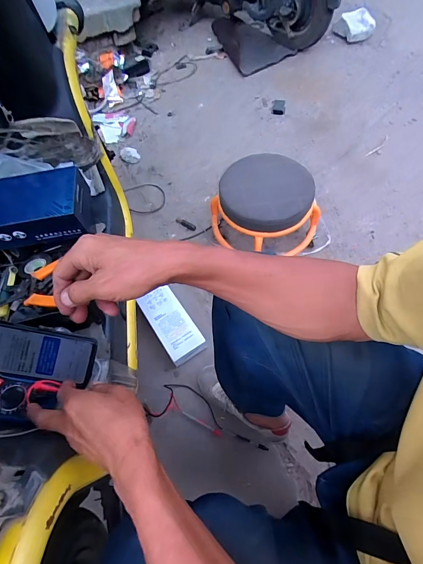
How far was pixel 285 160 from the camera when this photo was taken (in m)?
0.91

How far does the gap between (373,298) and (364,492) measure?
0.814 feet

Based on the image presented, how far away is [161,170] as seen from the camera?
1.20m

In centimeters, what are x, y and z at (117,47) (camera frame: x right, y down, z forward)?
(-41.4, -103.2, 139.4)

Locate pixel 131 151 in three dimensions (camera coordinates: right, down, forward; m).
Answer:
(-0.313, -0.509, 1.234)

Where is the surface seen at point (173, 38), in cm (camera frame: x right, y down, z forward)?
(-17.7, -113.6, 147.9)

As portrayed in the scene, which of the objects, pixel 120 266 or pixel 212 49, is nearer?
pixel 120 266

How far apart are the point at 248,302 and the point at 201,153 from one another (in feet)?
3.38

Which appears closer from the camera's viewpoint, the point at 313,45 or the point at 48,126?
the point at 48,126

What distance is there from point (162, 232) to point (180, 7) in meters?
1.22

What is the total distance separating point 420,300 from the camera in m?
0.30

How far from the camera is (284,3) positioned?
1.36m

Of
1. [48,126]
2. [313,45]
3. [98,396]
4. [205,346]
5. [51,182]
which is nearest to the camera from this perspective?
[98,396]

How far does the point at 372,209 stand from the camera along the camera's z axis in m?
1.10

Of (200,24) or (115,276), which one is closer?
(115,276)

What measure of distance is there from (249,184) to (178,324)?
0.44 m

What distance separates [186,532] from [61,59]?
0.75m

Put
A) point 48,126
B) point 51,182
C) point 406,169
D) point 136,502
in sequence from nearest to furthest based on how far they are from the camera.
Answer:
point 136,502 < point 51,182 < point 48,126 < point 406,169

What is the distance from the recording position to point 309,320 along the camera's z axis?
35.8 centimetres

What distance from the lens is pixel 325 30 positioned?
58.08 inches

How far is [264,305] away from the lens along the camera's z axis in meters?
0.35

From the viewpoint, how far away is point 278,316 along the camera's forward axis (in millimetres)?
358

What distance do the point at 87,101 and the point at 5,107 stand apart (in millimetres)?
938
